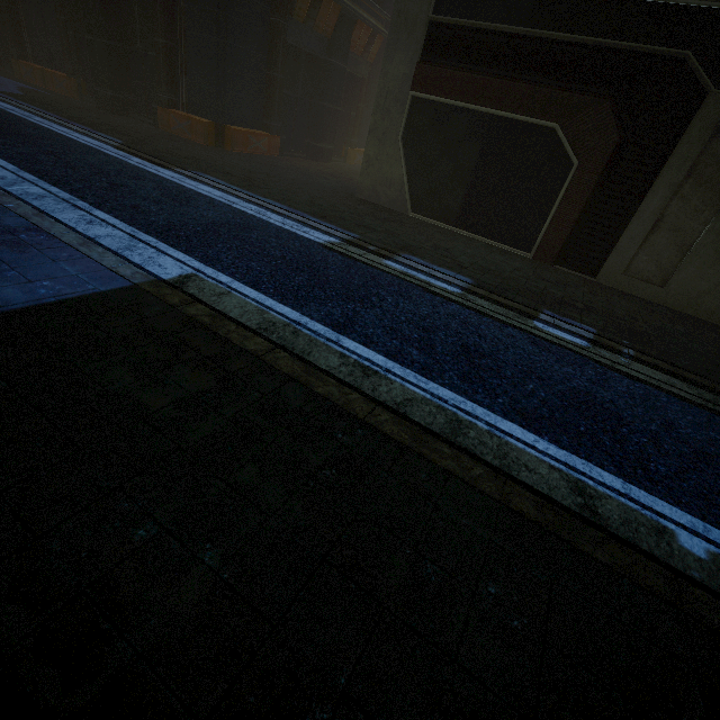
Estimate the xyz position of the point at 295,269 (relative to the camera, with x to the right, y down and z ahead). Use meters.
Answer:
(-1.04, -1.46, 5.81)

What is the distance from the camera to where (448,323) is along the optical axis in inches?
213

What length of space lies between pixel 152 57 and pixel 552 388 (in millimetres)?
19219

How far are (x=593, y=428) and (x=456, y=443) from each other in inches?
71.4

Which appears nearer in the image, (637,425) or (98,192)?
(637,425)

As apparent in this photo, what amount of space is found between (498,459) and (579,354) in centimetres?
333

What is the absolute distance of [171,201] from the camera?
7332 millimetres

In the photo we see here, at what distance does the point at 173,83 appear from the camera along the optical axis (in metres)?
14.7

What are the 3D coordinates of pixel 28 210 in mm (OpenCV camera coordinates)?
(-4850, -2182, 5270)

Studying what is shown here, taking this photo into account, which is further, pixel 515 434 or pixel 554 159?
pixel 554 159

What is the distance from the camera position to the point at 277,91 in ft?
50.8

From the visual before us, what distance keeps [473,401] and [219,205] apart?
23.2 ft

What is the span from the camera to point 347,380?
3682mm

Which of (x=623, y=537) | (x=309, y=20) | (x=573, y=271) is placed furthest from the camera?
(x=309, y=20)

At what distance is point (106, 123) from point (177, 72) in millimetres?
3601

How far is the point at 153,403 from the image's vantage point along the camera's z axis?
2811 mm

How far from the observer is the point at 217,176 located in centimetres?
1023

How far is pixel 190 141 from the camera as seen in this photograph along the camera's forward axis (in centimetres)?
1476

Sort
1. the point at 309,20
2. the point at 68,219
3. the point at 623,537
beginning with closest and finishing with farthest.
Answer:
the point at 623,537
the point at 68,219
the point at 309,20

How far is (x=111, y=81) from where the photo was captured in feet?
50.6

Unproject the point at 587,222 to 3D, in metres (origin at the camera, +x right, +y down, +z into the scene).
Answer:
(6.15, -3.72, 9.71)

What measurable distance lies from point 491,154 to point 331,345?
9314 millimetres
